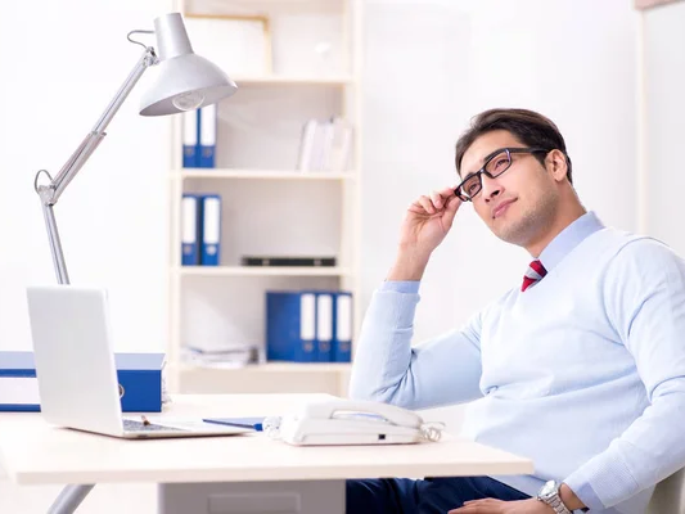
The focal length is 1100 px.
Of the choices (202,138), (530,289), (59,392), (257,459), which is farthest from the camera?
(202,138)

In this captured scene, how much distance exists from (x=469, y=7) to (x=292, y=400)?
114 inches

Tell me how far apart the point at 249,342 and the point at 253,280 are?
0.25 meters

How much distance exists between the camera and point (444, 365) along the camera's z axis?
2.19 metres

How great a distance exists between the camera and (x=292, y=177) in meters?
4.21

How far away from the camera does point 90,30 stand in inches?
177

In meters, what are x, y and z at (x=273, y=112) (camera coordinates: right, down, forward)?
(-0.29, -0.60, 4.54)

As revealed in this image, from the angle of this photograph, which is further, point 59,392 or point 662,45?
point 662,45

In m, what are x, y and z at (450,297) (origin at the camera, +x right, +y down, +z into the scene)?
(0.46, 0.17, 4.70)

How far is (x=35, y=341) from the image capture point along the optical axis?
5.56 ft

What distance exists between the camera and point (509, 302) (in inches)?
81.1

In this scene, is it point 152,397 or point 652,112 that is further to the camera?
point 652,112

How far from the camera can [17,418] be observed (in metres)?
1.88

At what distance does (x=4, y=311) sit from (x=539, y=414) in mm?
3103

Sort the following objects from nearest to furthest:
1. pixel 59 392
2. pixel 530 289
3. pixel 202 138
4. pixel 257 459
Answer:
pixel 257 459
pixel 59 392
pixel 530 289
pixel 202 138

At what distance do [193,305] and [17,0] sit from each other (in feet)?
4.66

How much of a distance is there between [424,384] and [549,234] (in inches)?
15.6

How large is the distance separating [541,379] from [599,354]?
4.6 inches

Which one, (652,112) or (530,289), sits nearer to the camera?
(530,289)

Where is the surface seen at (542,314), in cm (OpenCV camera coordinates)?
(35, 10, 191)

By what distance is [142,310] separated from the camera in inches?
178

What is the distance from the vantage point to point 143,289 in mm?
4530

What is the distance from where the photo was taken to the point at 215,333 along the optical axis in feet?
14.8
